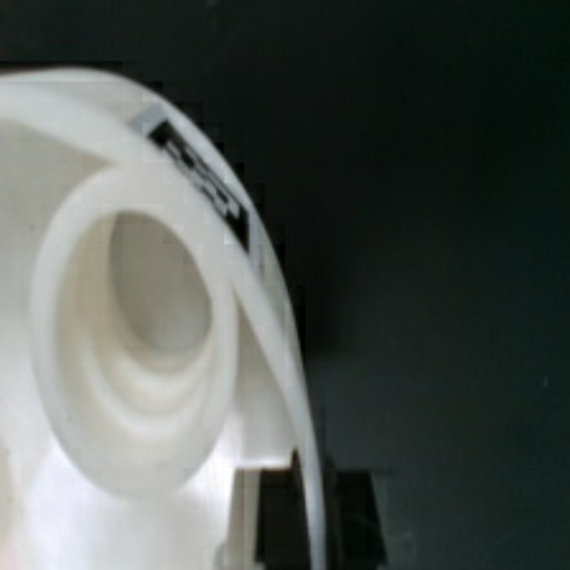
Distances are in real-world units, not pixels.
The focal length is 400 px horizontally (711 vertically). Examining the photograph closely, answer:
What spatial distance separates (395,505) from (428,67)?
0.212 ft

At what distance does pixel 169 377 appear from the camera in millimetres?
110

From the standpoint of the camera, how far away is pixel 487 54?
0.093 meters

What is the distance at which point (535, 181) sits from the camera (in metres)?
0.099

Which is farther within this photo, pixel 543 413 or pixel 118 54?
pixel 543 413

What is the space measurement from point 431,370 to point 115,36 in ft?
0.285

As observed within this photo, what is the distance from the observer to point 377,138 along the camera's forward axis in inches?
3.69

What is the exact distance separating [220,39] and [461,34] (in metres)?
0.054

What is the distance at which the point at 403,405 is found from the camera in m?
0.106

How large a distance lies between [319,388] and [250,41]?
50 millimetres

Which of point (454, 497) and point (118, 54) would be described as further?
point (454, 497)

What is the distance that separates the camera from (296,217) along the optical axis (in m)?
0.095

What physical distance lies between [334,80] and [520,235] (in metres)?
0.053

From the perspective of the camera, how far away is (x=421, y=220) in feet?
0.321

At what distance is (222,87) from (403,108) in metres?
0.041

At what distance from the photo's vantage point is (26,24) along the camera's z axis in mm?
83

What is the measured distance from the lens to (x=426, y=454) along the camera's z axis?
0.109 m

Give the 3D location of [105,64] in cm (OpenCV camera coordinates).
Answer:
(-3.9, -2.6, 8.6)

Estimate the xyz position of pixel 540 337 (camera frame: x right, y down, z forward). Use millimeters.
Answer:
(66, 8, 106)

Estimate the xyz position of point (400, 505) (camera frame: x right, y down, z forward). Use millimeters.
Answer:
(31, 35, 111)
